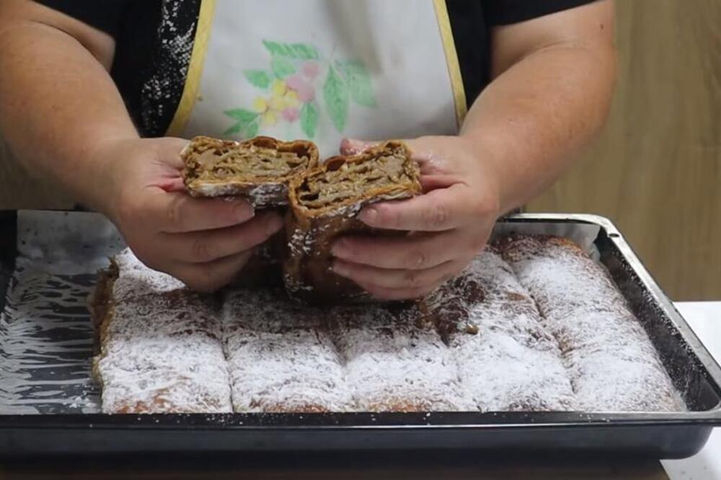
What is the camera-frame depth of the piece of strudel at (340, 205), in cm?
116.9
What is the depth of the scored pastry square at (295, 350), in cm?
120.1
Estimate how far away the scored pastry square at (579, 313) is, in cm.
125.7
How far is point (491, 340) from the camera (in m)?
1.234
